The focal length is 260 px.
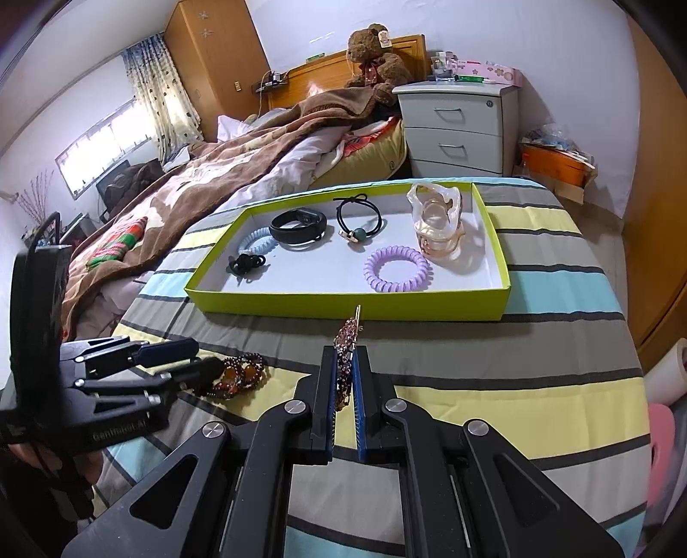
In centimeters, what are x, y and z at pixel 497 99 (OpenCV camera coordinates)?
(47.8, -58.2, 54.7)

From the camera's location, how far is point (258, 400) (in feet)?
0.551

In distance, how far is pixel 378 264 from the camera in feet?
0.732

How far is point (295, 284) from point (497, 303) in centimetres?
16.7

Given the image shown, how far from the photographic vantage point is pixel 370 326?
189 mm

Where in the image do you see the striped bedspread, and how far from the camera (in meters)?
[494, 386], 0.132 meters

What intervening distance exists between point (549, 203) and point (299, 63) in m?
2.014

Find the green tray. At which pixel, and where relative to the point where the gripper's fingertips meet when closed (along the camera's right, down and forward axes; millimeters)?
(344, 305), offset (1, -25, 53)

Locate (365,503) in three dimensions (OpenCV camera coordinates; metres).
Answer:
(0.013, 0.115, 0.107)

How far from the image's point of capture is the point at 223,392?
0.170 metres

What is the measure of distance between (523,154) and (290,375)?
3.673ft

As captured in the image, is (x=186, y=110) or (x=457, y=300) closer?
(x=457, y=300)

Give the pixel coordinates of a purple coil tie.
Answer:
(397,268)

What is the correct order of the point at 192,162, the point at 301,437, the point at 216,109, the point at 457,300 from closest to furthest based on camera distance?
the point at 301,437 → the point at 457,300 → the point at 192,162 → the point at 216,109

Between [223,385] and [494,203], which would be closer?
[223,385]

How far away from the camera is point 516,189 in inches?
10.32

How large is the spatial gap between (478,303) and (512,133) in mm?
1005

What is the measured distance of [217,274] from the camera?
27.1 cm

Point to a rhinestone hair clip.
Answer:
(347,344)

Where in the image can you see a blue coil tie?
(258, 243)

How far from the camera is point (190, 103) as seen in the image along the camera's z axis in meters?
1.804

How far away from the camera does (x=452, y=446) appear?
61 millimetres

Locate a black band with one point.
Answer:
(299, 225)
